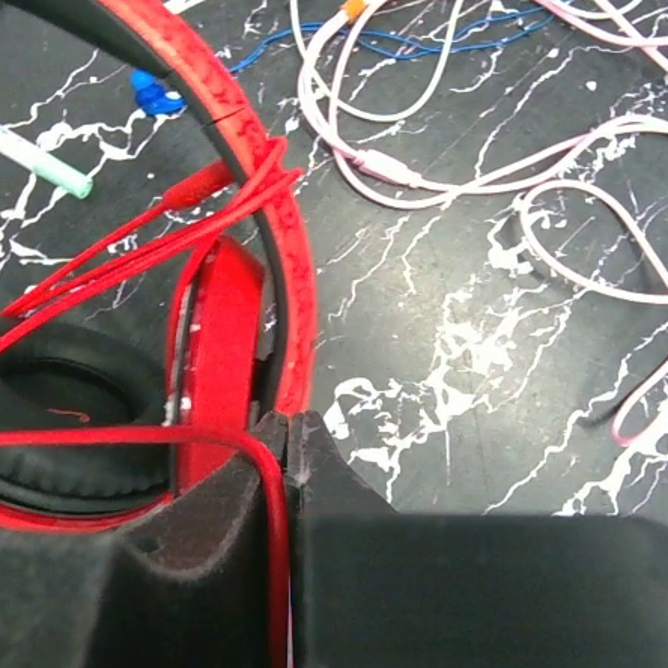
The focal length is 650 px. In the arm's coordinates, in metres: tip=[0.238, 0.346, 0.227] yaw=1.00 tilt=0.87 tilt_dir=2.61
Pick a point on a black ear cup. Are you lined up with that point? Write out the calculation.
Black ear cup: at (69, 379)
Going straight down, the gripper lands at: (323, 379)
Gap right in the image ≈ -0.085 m
Gap up in the image ≈ 0.007 m
Image right, in the arm's axes = (cos(yaw), sin(yaw)) = (cos(1.00), sin(1.00)) = (0.540, 0.841)
Image up, in the arm's axes = (-sin(yaw), cos(yaw)) = (-0.841, 0.540)
Move = gap right × image right + gap up × image up = -0.085 × (0.540, 0.841) + 0.007 × (-0.841, 0.540) = (-0.052, -0.068) m
Goal = tip + move = (0.238, 0.346) + (-0.052, -0.068) = (0.186, 0.278) m
Distance to move = √((-0.052)² + (-0.068)²) = 0.086 m
Lined up (within 0.02 m)? 0.086 ≥ 0.02, so no
